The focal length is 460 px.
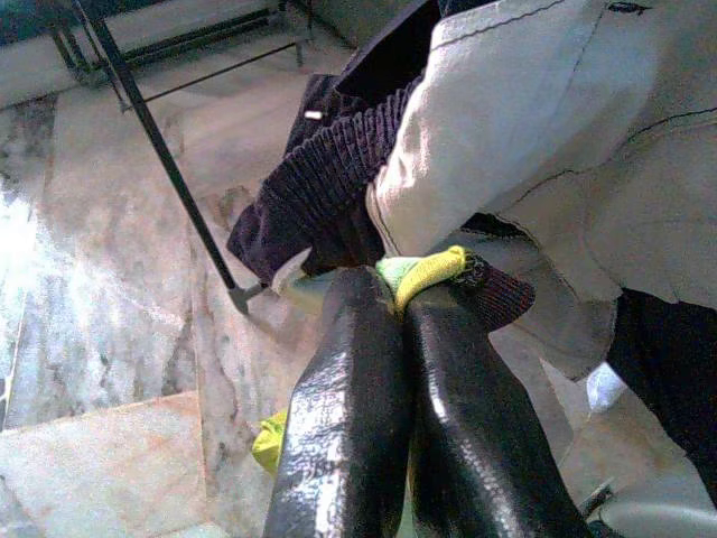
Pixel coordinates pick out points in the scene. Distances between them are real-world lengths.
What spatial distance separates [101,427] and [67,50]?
0.866 m

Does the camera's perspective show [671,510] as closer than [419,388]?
No

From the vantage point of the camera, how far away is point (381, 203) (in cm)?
14.7

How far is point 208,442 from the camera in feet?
2.345

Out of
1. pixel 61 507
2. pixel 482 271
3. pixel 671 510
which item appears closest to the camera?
pixel 482 271

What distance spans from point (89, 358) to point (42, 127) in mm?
622

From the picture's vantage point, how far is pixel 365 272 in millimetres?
85

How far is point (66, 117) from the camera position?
3.539 ft

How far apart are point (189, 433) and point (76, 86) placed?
3.041ft

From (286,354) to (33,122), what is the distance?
0.847 metres

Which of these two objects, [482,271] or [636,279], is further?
[636,279]

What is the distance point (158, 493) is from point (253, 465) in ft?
0.463

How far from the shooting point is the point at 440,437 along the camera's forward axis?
0.185ft

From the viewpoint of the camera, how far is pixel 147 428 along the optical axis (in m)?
0.721

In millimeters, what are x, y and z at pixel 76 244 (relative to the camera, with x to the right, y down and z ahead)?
(-570, -41, 898)

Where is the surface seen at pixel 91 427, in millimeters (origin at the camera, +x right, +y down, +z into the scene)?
(-432, 257, 717)

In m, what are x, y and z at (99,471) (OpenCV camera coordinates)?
(-0.400, 0.311, 0.683)

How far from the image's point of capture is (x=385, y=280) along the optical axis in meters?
0.086

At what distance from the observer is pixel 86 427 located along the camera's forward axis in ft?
2.350

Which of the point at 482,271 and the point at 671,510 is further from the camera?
the point at 671,510

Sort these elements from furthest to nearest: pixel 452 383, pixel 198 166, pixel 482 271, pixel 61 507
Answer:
pixel 198 166, pixel 61 507, pixel 482 271, pixel 452 383

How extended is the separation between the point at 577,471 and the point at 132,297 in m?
0.829

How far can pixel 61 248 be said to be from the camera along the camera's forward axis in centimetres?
89.3
